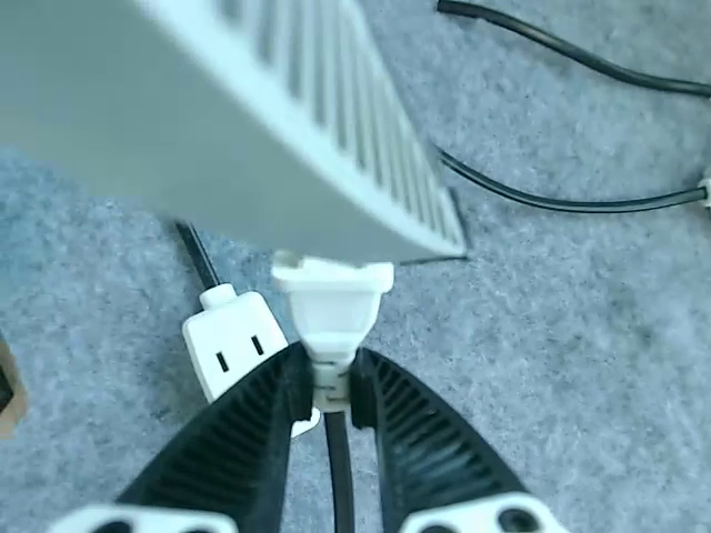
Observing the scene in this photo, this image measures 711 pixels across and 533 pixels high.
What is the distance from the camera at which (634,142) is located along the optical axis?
0.211 metres

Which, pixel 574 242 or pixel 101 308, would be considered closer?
pixel 101 308

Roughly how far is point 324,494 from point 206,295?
0.077 metres

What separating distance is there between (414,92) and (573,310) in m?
0.105

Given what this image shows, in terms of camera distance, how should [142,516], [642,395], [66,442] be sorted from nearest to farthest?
[142,516] < [66,442] < [642,395]

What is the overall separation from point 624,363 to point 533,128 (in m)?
0.099

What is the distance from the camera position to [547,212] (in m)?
0.199

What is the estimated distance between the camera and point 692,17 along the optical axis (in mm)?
227

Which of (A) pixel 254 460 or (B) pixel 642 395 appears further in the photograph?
(B) pixel 642 395

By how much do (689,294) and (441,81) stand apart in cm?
13.2

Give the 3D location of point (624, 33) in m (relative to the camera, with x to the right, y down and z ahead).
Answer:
(0.111, -0.102, 0.219)

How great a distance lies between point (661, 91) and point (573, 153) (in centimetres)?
5.4

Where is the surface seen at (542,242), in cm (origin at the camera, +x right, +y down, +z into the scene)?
(6.8, -1.0, 19.6)

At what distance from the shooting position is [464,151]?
0.646 ft

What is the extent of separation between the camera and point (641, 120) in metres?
0.214

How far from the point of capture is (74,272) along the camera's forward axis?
16.6 centimetres

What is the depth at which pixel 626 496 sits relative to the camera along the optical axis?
18.6cm

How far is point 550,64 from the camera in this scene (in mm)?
210

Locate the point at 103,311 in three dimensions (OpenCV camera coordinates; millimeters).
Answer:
(-88, 15, 166)

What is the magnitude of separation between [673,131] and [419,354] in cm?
14.8

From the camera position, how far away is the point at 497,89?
204mm

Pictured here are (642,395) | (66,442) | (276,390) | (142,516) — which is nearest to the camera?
(142,516)

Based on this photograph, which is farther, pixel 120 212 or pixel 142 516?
pixel 120 212
